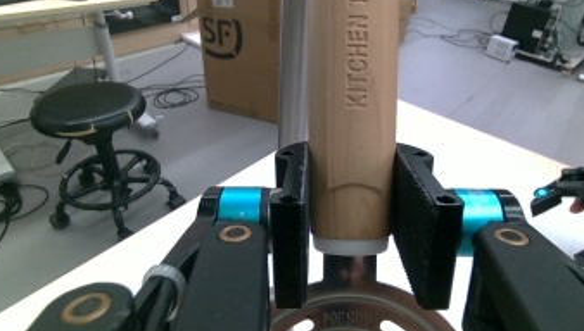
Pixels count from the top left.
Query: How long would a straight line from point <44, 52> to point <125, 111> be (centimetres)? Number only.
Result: 85.2
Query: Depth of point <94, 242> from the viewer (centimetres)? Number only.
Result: 130.6
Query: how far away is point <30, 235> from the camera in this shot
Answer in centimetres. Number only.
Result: 132.2
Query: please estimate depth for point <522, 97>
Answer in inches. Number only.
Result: 95.1
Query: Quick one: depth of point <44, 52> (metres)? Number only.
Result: 1.675
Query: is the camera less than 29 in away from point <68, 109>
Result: Nope
